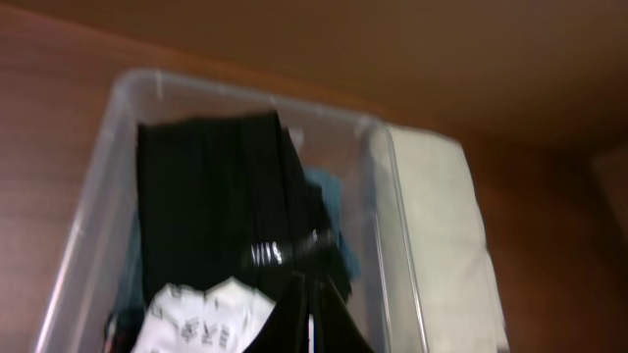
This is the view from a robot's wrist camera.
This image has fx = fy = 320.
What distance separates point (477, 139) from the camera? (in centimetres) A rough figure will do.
63 centimetres
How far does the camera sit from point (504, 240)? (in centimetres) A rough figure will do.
53 centimetres
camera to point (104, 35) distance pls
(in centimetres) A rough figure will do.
44 centimetres
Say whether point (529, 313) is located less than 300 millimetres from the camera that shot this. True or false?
false
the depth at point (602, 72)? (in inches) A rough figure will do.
20 inches
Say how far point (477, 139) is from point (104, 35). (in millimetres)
659 millimetres
